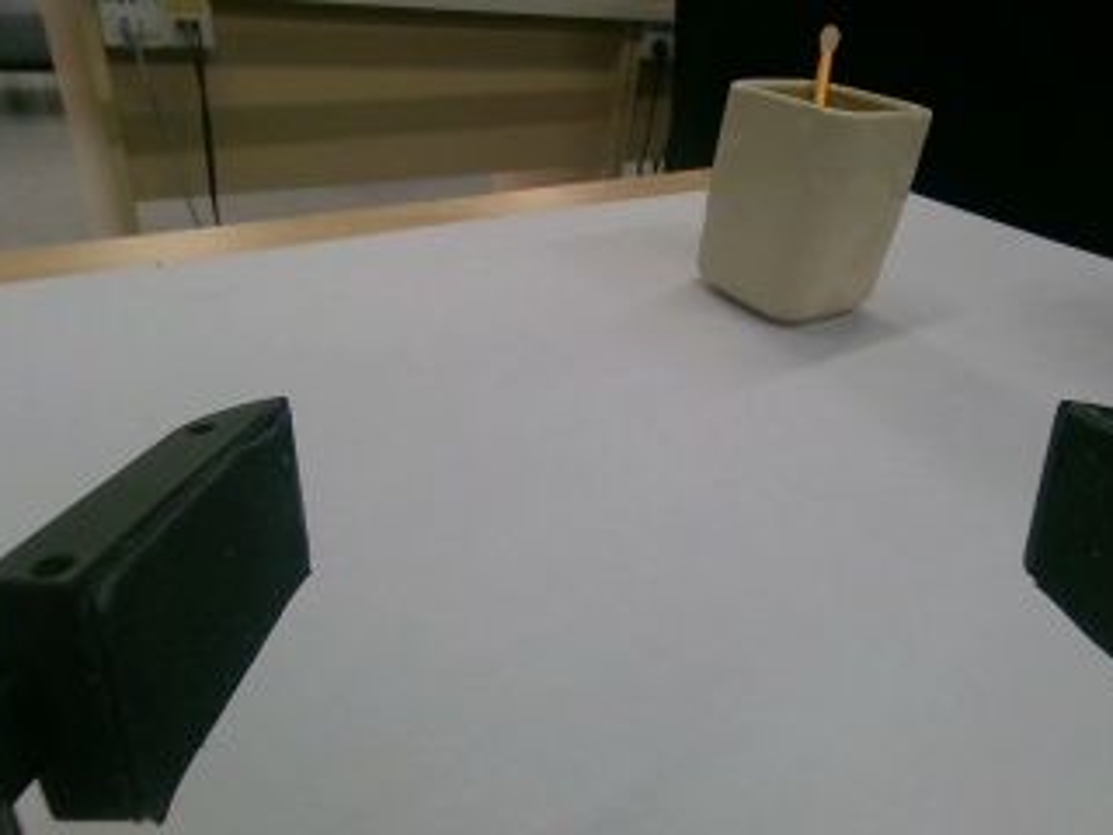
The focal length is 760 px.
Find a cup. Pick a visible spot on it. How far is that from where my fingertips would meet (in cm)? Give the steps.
Where the fingertips would meet: at (654, 431), depth: about 11.2 cm
Cup: at (815, 165), depth: about 35.3 cm
Forward = object depth - fingertip depth = 35.3 - 11.2 = 24.1 cm
Right of the fingertips: about 9.7 cm
Down from the fingertips: about -12.0 cm
Distance = sqrt(forward^2 + right^2 + down^2) = sqrt(24.1^2 + 9.7^2 + (-12.0)^2) = 28.6 cm
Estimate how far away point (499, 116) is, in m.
1.814
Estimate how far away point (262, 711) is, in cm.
18.1
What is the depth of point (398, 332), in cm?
34.7
